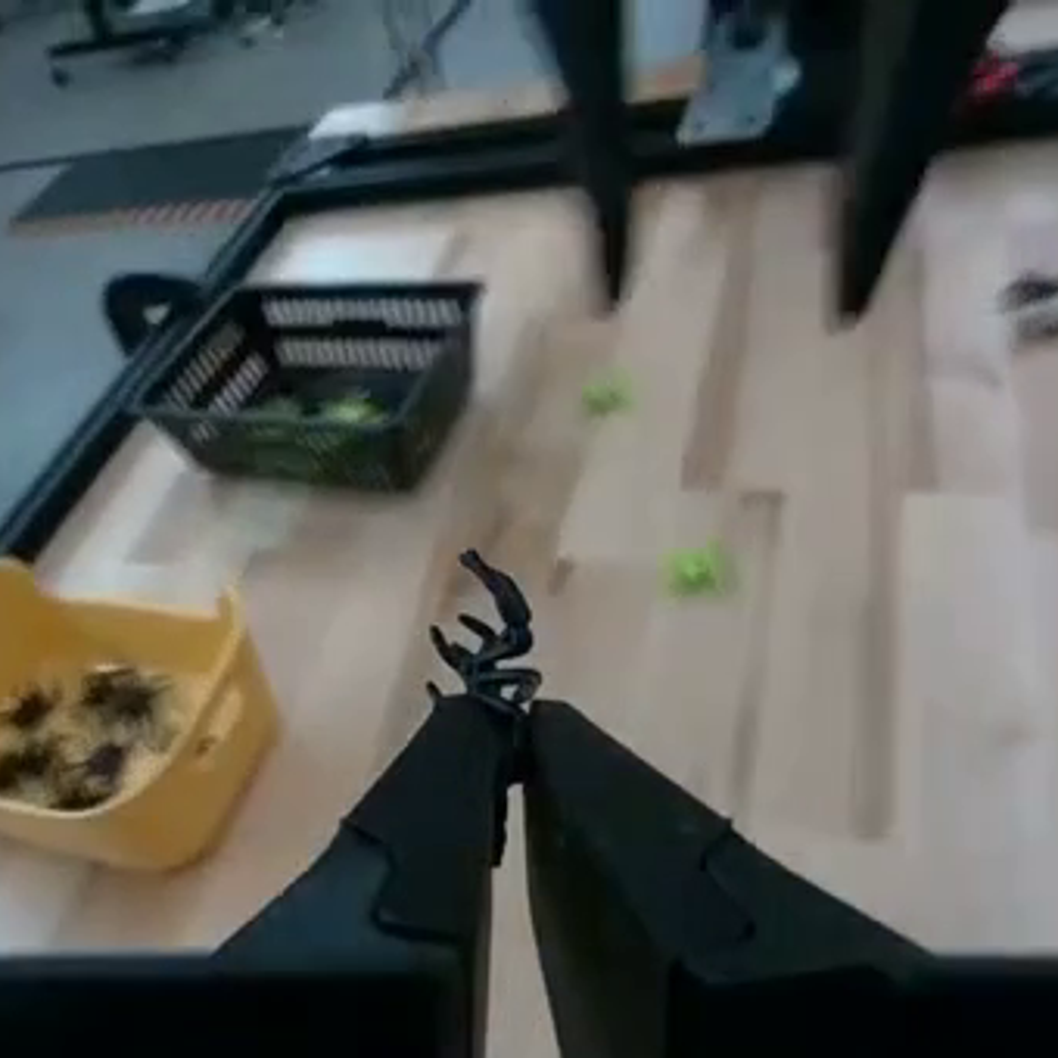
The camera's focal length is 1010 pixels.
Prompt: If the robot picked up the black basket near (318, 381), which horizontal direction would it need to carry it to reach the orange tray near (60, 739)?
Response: Left

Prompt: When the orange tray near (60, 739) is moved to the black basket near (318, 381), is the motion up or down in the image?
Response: Up

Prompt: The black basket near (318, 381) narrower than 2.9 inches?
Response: No

